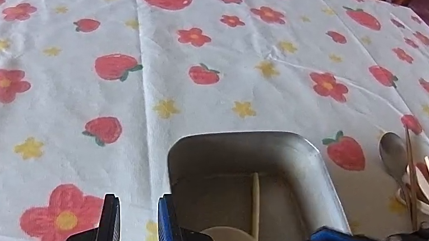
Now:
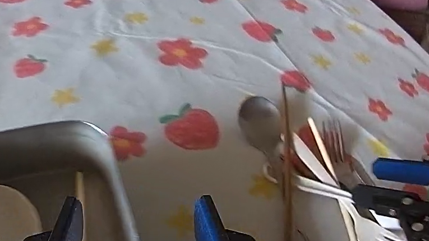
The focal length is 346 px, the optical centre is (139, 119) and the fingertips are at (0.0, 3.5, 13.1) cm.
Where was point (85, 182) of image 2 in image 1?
[263, 187]
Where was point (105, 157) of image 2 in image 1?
[307, 168]
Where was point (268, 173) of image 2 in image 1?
[400, 196]
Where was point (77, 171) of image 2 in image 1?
[256, 177]
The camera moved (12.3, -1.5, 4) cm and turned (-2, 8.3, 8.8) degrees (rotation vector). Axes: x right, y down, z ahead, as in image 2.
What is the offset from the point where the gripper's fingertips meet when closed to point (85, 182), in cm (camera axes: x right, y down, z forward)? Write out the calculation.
Match in image 1: (263, 187)
Lens distortion: too large to triangulate
Depth by eye: about 25.3 cm
Right of the camera = (x - centre x) * depth / focal length = (85 - 139) * 25.3 / 346 = -3.9 cm
Down from the camera = (y - centre y) * depth / focal length = (182 - 119) * 25.3 / 346 = 4.6 cm
Offset = (right, down, depth) - fingertips = (-3.9, 4.6, 25.3) - (0.0, 3.5, 13.1) = (-3.9, 1.1, 12.2) cm
If I closed now, would that point be between the fingertips? no
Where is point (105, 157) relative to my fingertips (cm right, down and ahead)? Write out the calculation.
Match in image 1: (307, 168)
Lens distortion: too large to triangulate
Depth by eye: about 22.5 cm
Right of the camera = (x - centre x) * depth / focal length = (105 - 139) * 22.5 / 346 = -2.2 cm
Down from the camera = (y - centre y) * depth / focal length = (157 - 119) * 22.5 / 346 = 2.5 cm
Offset = (right, down, depth) - fingertips = (-2.2, 2.5, 22.5) - (0.0, 3.5, 13.1) = (-2.2, -1.0, 9.4) cm
If I closed now, would that point be between the fingertips? no
